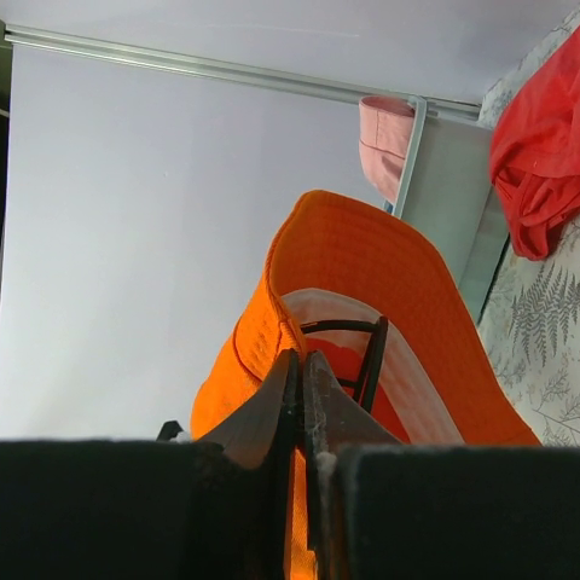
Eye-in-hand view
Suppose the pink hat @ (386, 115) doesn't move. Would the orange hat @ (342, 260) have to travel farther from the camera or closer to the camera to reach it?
farther
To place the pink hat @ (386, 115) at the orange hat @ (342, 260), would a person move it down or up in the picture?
down
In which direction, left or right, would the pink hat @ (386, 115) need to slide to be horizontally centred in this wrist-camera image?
left
